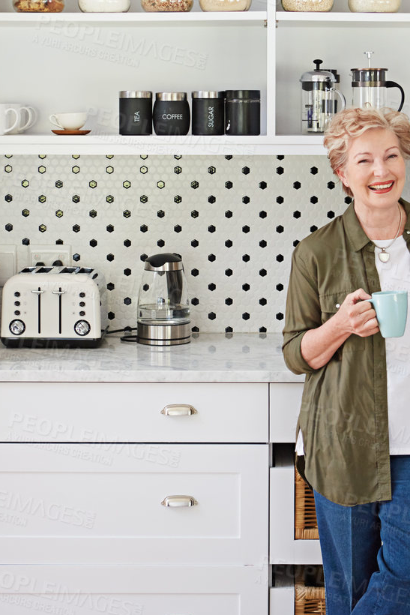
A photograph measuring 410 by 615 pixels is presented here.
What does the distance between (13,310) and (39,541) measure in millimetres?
611

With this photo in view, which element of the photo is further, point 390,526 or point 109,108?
point 109,108

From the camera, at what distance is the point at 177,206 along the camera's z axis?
3.05 metres

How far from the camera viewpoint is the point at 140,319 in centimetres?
293

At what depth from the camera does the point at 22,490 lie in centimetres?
268

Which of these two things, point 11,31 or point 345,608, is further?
point 11,31

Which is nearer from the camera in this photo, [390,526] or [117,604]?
[390,526]

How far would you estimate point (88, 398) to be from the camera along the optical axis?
8.66ft

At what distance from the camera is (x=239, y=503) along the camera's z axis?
8.64 ft

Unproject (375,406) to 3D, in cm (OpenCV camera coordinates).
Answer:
(36, 21, 223)

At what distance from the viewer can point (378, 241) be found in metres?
2.26

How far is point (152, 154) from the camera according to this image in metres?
2.91

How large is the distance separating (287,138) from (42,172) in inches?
30.5

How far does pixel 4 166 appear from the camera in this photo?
10.0ft

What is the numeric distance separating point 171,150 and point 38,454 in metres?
0.84

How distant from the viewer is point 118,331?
10.1 feet

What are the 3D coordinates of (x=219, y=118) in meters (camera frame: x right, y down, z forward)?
(0.04, -0.51, 2.77)

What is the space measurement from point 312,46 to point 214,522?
4.38ft

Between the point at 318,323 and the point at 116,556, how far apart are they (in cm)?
83

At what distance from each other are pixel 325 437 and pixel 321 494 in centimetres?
14

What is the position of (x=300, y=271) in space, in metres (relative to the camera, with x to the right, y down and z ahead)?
(0.21, -0.08, 2.26)
